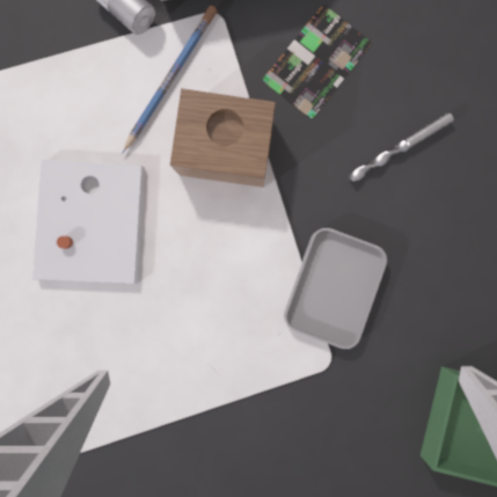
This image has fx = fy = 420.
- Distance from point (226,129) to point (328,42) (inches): 5.0 inches
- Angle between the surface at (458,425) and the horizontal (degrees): 0°
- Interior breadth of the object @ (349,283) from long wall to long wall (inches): 2.4 inches
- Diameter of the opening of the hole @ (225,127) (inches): 1.1 inches
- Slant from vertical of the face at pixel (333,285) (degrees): 90°
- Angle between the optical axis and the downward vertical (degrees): 1°
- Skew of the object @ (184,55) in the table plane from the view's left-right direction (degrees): 59°
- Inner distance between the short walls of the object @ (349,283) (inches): 3.3 inches
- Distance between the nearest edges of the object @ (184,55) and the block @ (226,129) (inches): 0.8 inches
